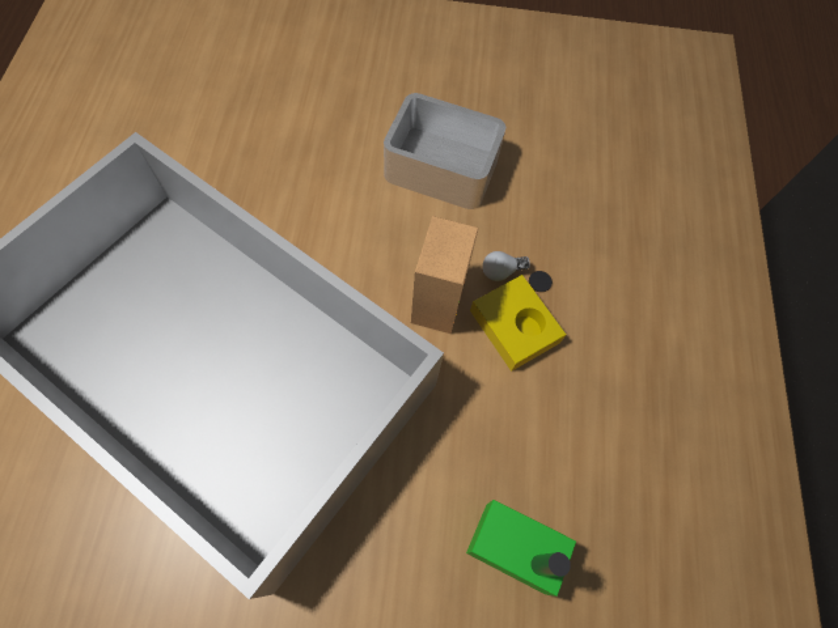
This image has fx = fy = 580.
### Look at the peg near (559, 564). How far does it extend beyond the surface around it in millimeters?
47 mm

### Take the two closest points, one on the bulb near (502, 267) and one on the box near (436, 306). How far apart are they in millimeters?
17 mm

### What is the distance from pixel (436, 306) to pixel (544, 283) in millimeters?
116 mm

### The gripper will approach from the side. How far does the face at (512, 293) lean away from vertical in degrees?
90 deg

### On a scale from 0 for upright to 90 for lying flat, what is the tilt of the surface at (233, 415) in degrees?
90 deg

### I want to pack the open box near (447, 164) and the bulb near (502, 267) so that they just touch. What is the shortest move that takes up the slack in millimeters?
56 mm

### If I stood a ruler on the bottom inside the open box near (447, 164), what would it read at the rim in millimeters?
40 mm

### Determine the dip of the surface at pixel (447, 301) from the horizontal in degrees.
90 deg

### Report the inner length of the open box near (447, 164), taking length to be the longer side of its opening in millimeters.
85 mm

